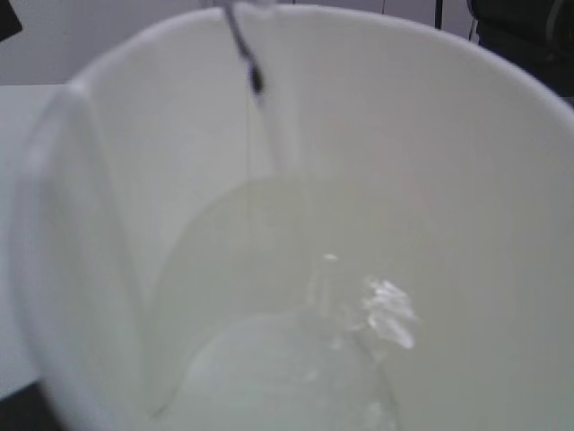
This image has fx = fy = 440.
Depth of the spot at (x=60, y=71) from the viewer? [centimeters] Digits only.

62.5

